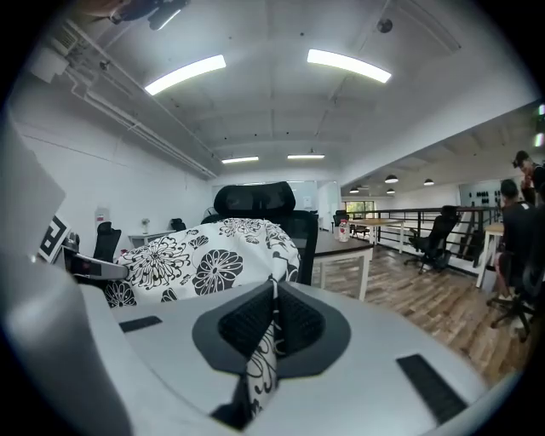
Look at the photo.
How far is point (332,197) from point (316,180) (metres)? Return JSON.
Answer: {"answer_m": 0.821}
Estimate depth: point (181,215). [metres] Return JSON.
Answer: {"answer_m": 3.205}
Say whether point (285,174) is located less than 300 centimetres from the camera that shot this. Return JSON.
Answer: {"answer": false}
